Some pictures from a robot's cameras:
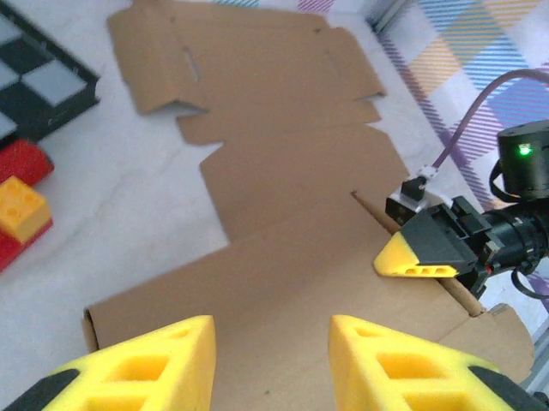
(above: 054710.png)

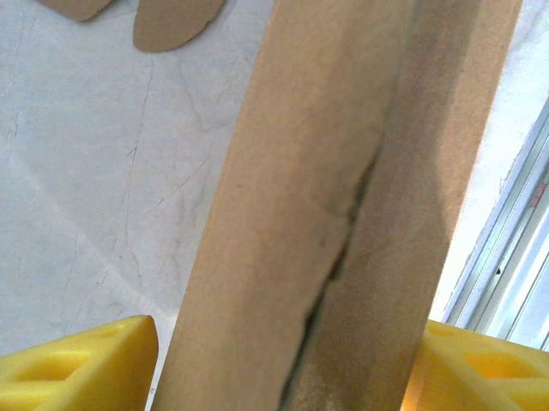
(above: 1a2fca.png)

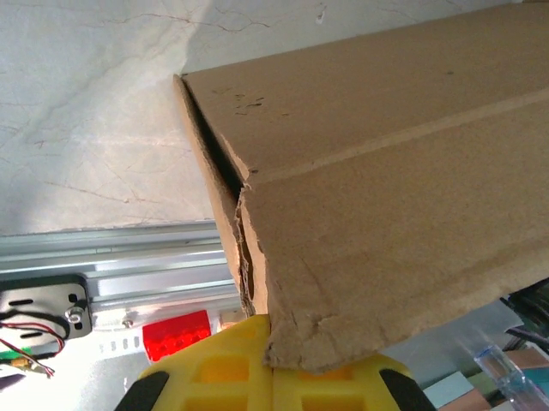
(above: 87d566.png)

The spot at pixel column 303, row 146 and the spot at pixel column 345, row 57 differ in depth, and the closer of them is the spot at pixel column 303, row 146.
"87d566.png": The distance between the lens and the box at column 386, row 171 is 0.118 metres.
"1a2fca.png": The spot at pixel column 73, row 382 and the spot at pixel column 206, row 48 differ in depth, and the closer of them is the spot at pixel column 73, row 382.
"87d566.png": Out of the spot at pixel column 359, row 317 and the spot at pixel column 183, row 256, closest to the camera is the spot at pixel column 359, row 317.
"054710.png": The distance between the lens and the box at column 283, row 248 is 0.311 metres.
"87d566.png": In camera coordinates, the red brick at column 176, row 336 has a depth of 0.326 metres.
